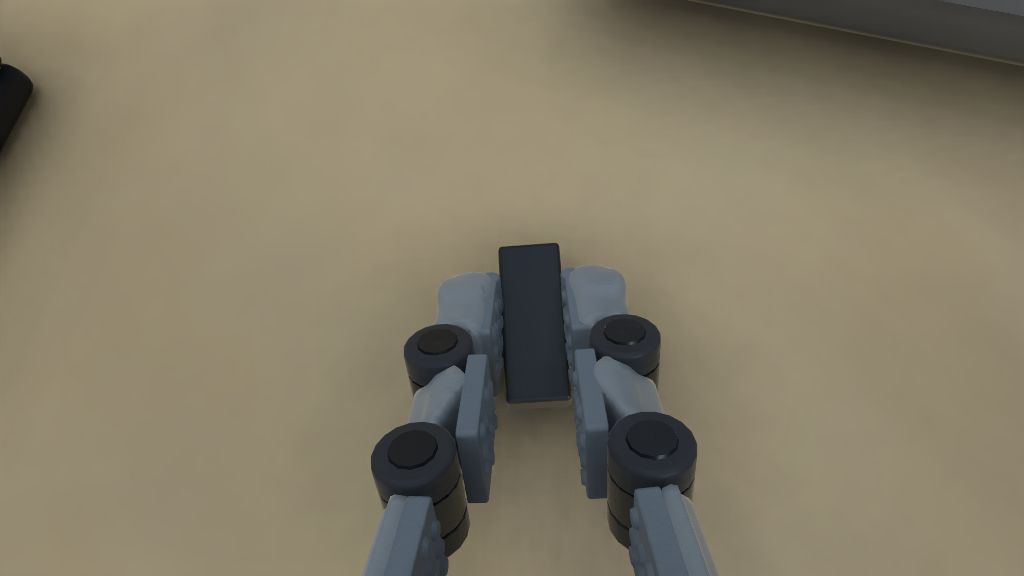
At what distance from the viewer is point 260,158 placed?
174mm

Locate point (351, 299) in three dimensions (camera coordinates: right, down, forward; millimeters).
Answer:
(-40, 3, 158)

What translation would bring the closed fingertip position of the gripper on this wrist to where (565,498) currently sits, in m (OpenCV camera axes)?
(0.007, 0.035, 0.009)

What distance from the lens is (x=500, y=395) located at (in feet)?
0.484

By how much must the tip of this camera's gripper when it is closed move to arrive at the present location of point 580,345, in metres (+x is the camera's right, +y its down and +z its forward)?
(0.009, 0.000, -0.009)

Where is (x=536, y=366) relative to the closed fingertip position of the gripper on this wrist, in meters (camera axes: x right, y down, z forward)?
(0.001, 0.006, 0.005)

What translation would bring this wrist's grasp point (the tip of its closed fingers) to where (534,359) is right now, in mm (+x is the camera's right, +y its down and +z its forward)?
(0, 5, 6)

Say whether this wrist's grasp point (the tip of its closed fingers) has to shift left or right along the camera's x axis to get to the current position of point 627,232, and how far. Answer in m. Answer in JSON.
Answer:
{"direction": "right", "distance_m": 0.025}

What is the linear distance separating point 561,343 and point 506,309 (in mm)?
14

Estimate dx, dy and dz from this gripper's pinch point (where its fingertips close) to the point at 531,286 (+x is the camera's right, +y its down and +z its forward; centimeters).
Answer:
(0.0, -1.1, 1.1)

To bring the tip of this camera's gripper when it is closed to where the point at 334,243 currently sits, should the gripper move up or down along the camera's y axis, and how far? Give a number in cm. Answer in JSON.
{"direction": "up", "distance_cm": 2.2}

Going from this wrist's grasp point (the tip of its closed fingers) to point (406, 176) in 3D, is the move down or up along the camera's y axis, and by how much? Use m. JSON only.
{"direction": "up", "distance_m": 0.040}

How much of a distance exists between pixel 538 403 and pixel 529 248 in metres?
0.035

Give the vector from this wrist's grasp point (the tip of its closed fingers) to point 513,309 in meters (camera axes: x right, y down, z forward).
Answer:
(-0.004, -0.006, 0.009)

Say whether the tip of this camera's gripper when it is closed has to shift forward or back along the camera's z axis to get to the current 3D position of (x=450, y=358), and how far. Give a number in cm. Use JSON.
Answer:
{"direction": "back", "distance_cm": 1.8}

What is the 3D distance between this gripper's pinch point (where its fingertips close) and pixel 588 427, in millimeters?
35

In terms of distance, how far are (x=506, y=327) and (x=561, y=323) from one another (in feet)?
0.039

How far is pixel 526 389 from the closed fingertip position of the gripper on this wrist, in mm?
11

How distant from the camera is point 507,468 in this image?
0.466 feet

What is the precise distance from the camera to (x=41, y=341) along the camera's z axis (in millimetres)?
161
